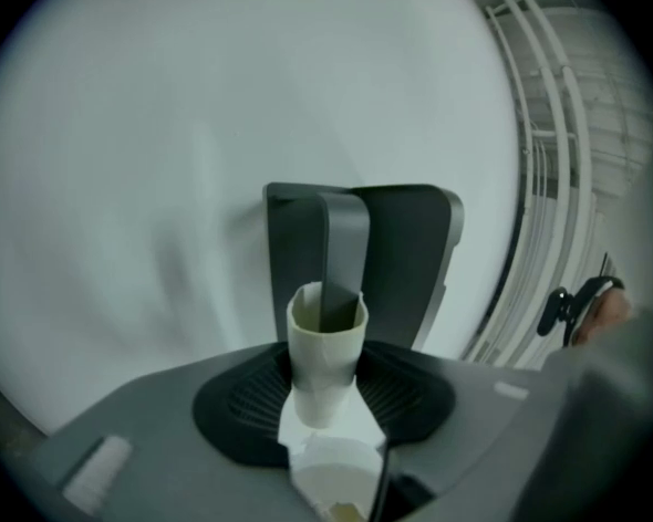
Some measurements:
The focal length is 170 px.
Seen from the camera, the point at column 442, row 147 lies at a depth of 13.9 centimeters.
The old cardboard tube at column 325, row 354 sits 6.9 centimeters from the camera.
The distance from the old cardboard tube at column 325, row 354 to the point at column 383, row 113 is 17.0 centimeters.
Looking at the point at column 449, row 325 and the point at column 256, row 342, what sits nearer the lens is the point at column 256, row 342.
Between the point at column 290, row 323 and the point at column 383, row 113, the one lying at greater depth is the point at column 383, row 113.
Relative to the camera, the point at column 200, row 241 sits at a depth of 8.5 centimeters.
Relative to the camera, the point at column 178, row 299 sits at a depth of 8.8 centimeters.
